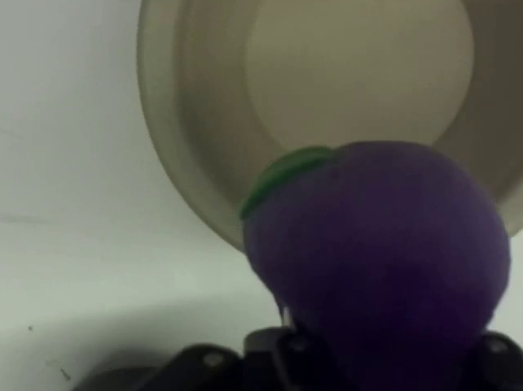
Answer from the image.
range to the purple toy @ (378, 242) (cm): 13
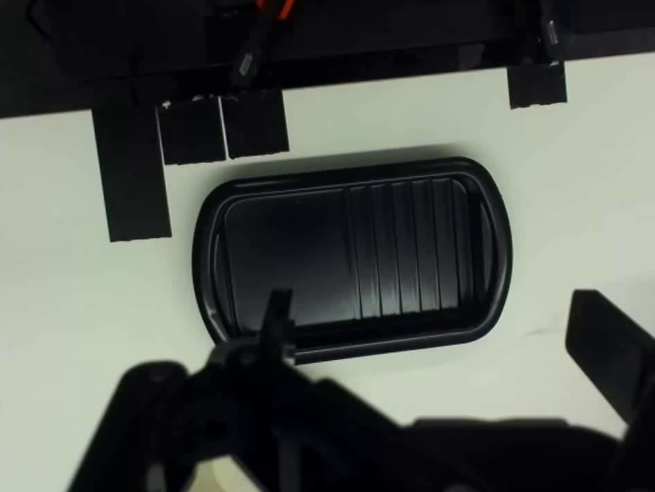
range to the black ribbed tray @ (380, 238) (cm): 43
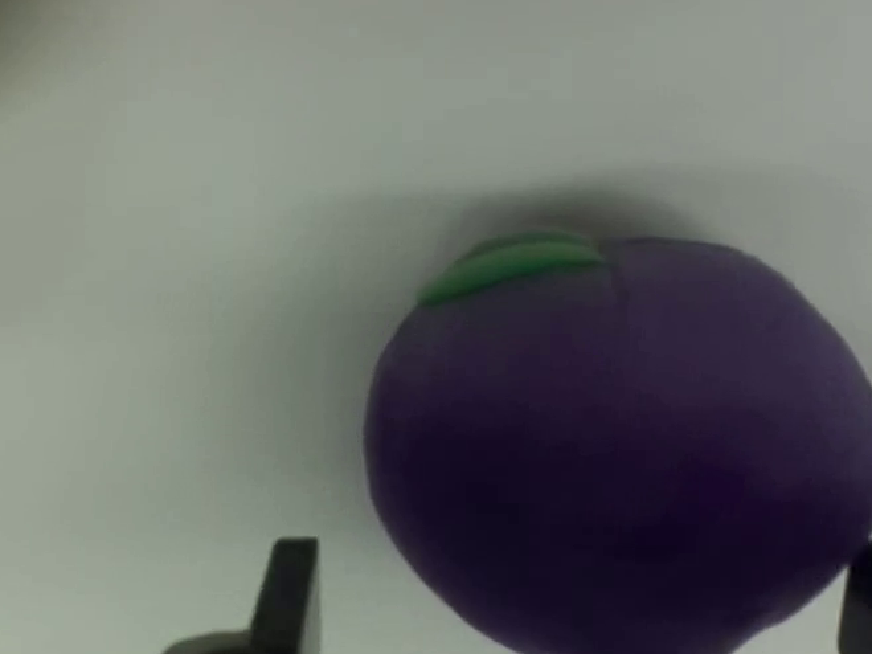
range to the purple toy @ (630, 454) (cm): 14
